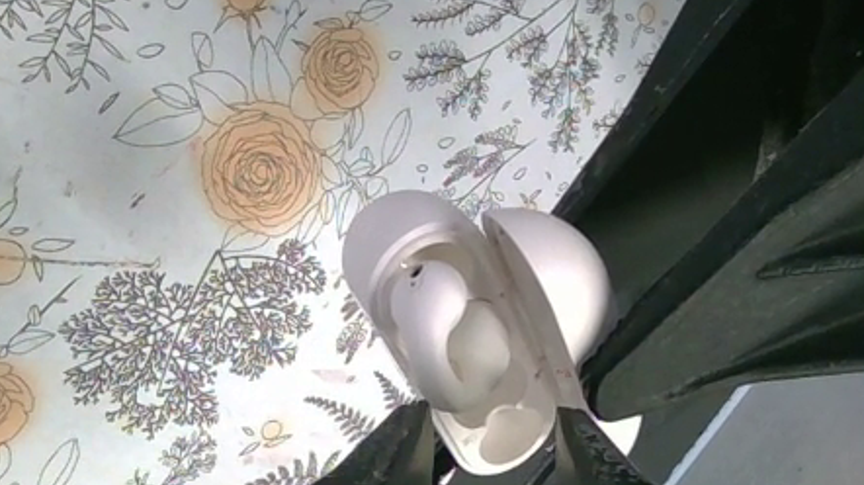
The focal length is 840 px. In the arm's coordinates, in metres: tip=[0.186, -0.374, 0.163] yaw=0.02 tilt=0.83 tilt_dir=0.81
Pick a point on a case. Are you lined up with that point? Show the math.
Case: at (472, 317)
Where the gripper would land if lowered straight down: (480, 416)
Gap right in the picture ≈ -0.006 m
Gap up in the picture ≈ 0.021 m
Picture right, in the arm's axes = (cos(yaw), sin(yaw)) = (cos(0.02), sin(0.02)) = (1.000, 0.020)
Picture up, in the arm's axes = (-sin(yaw), cos(yaw)) = (-0.020, 1.000)
Move = gap right * picture right + gap up * picture up = -0.006 * (1.000, 0.020) + 0.021 * (-0.020, 1.000) = (-0.006, 0.021) m
Target = tip + move = (0.186, -0.374) + (-0.006, 0.021) = (0.180, -0.353) m
Length of the move = sqrt((-0.006)^2 + 0.021^2) = 0.022 m
Lined up (within 0.02 m)? 0.022 >= 0.02, so no
